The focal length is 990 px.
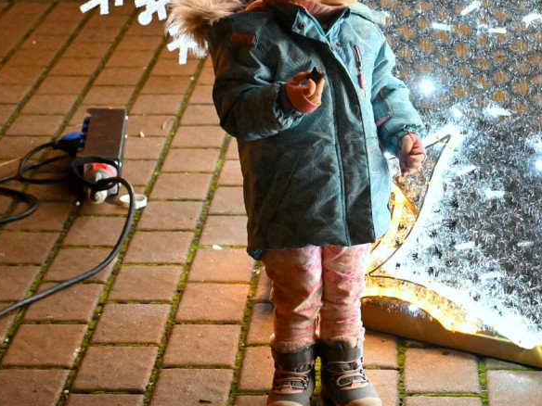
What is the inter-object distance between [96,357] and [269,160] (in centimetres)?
99

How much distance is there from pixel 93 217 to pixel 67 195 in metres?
0.23

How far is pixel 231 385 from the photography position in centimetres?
292

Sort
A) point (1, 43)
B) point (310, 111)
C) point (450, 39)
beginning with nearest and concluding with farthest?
point (310, 111) → point (450, 39) → point (1, 43)

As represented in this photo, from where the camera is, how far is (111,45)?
17.3ft

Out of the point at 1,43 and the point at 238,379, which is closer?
the point at 238,379

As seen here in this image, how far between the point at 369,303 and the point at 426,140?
0.57 m

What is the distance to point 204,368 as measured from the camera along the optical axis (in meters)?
2.99

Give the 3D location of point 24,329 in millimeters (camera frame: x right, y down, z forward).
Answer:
(-789, 405, 3214)

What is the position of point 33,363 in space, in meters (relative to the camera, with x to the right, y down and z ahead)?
(-0.72, 0.49, 3.06)

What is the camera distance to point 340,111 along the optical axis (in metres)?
2.43

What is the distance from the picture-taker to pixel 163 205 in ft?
12.7

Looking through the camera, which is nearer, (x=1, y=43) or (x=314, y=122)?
(x=314, y=122)

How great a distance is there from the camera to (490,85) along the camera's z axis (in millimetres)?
2652

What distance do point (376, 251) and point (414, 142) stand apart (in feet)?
1.76

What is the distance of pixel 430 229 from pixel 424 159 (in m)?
0.22

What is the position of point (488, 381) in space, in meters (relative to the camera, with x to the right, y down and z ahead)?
(0.63, 0.52, 2.86)

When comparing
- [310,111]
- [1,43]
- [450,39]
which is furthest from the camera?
[1,43]

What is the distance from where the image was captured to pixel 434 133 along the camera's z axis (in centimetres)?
276

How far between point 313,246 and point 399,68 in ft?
1.93

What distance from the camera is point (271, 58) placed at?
2.36m

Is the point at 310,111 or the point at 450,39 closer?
the point at 310,111

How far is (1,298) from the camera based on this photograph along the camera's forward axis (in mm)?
3379
